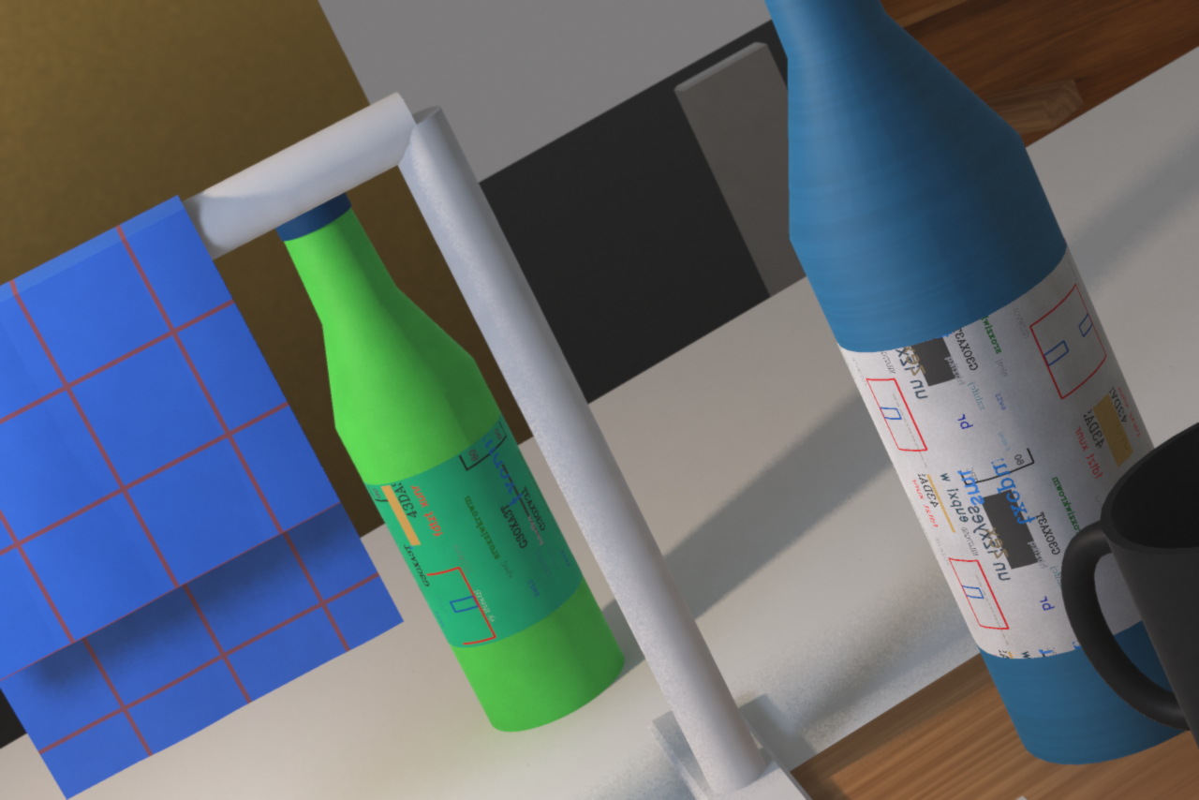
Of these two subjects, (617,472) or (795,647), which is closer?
(617,472)

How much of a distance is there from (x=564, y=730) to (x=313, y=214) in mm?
222

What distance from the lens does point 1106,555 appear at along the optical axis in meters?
0.844

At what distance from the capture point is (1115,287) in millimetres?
1255

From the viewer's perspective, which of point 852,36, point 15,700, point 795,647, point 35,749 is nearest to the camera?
point 852,36

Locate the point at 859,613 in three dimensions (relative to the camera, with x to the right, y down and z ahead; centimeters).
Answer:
(9.9, 8.1, 105.7)

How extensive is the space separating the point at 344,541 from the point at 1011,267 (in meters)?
0.241

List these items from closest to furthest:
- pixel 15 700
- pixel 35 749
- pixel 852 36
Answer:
pixel 852 36, pixel 15 700, pixel 35 749

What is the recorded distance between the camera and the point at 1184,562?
2.390ft

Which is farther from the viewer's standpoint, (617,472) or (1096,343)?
(617,472)

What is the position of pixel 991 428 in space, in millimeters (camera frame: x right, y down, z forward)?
(117, 9, 829)

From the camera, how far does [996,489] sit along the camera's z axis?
0.837 meters

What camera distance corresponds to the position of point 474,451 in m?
1.065

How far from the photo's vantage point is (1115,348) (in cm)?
118.7

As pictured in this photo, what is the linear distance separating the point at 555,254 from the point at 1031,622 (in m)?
3.772

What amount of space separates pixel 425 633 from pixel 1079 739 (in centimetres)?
44.3

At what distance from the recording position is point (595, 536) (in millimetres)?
907

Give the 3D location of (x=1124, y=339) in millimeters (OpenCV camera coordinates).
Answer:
(224, -26, 1192)

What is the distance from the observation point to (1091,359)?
0.838 metres

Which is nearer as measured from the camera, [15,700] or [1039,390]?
[1039,390]

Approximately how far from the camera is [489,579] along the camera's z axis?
1.075m

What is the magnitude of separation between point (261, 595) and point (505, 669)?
0.643ft

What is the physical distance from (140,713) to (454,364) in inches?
8.48
